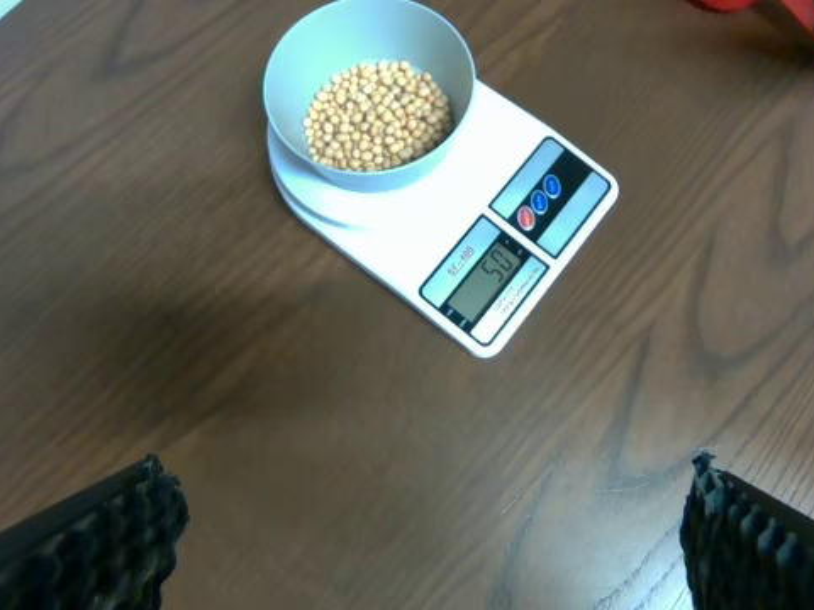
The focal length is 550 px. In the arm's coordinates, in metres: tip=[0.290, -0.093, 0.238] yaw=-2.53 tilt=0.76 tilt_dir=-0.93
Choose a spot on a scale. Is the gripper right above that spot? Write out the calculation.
Scale: at (468, 238)
Where the gripper would land: (445, 486)
Error right in the image: about 0.015 m
Error up in the image: about 0.150 m
Image right, in the arm's axes = (cos(yaw), sin(yaw)) = (cos(-2.53), sin(-2.53)) = (-0.819, -0.574)
Image up, in the arm's axes = (-sin(yaw), cos(yaw)) = (0.574, -0.819)
Move = error right * image right + error up * image up = 0.015 * (-0.819, -0.574) + 0.150 * (0.574, -0.819) = (0.074, -0.131) m
Goal = tip + move = (0.290, -0.093) + (0.074, -0.131) = (0.364, -0.224) m
Distance to move = sqrt(0.074^2 + (-0.131)^2) = 0.150 m
Lined up (within 0.02 m)? 0.150 >= 0.02, so no
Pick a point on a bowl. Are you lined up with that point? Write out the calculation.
Bowl: at (351, 33)
Where the gripper would land: (445, 486)
Error right in the image: about -0.058 m
Error up in the image: about 0.266 m
Image right, in the arm's axes = (cos(yaw), sin(yaw)) = (cos(-2.53), sin(-2.53)) = (-0.819, -0.574)
Image up, in the arm's axes = (-sin(yaw), cos(yaw)) = (0.574, -0.819)
Move = error right * image right + error up * image up = -0.058 * (-0.819, -0.574) + 0.266 * (0.574, -0.819) = (0.200, -0.185) m
Goal = tip + move = (0.290, -0.093) + (0.200, -0.185) = (0.490, -0.278) m
Distance to move = sqrt(0.200^2 + (-0.185)^2) = 0.272 m
Lined up (within 0.02 m)? 0.272 >= 0.02, so no
